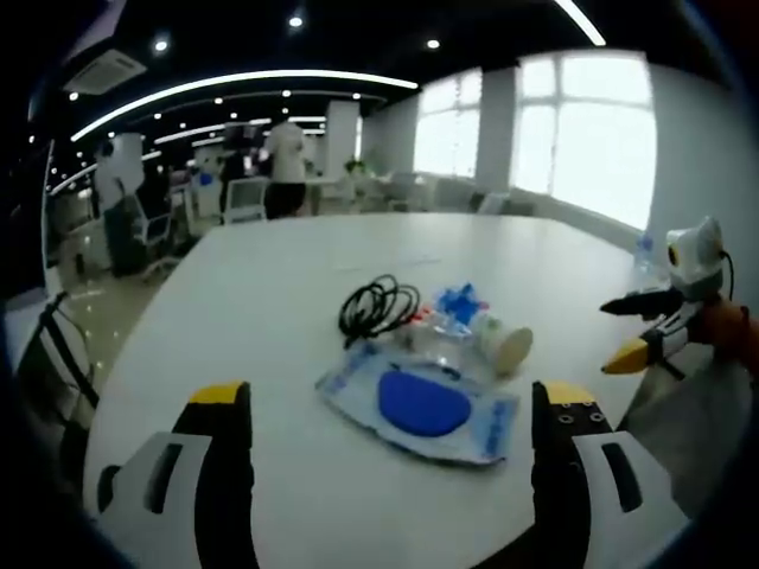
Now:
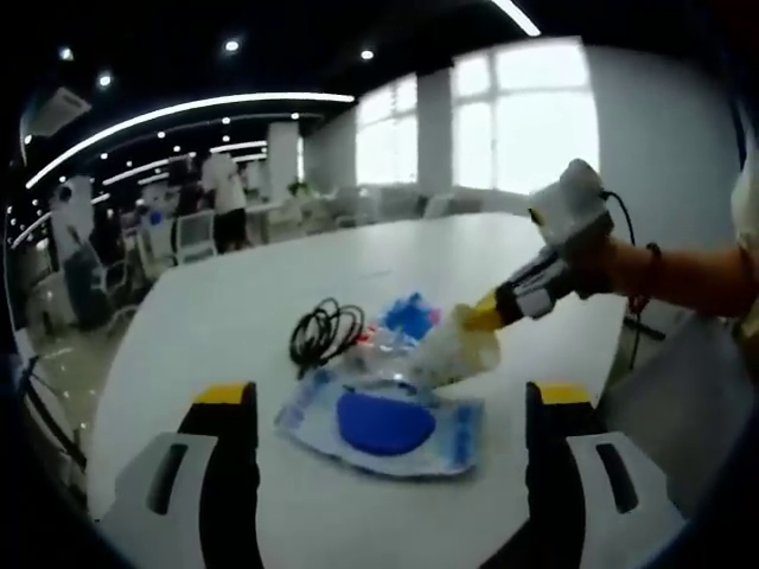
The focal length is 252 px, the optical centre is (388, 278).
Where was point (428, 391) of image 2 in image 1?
[470, 379]
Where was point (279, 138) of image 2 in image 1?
[338, 116]
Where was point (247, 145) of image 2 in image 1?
[305, 119]
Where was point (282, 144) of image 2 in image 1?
[342, 122]
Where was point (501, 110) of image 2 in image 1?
[563, 117]
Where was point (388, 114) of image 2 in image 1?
[451, 105]
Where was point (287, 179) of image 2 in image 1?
[344, 157]
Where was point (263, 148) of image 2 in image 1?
[322, 124]
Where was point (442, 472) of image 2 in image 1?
[473, 460]
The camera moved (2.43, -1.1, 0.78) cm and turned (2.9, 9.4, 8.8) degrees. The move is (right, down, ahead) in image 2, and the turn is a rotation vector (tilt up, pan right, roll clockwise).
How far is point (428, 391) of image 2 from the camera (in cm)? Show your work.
In image 1: (470, 379)
Lens distortion: too large to triangulate
Estimated depth ≈ 28.0 cm
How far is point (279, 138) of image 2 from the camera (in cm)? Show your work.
In image 1: (338, 116)
Lens distortion: too large to triangulate
Estimated depth ≈ 469.1 cm
